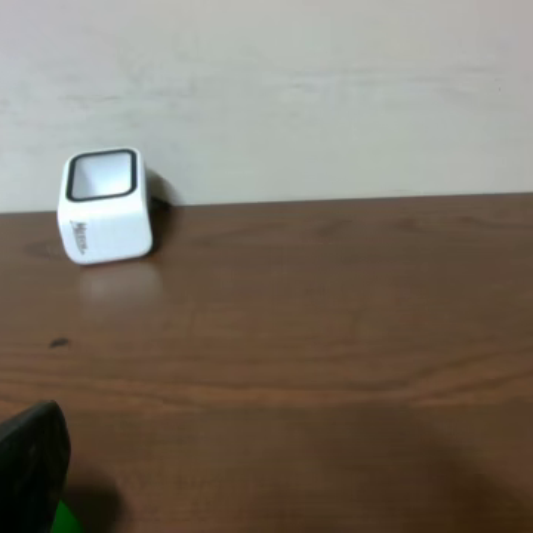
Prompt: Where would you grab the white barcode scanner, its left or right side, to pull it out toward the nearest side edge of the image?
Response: left

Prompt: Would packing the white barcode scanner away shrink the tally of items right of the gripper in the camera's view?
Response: no

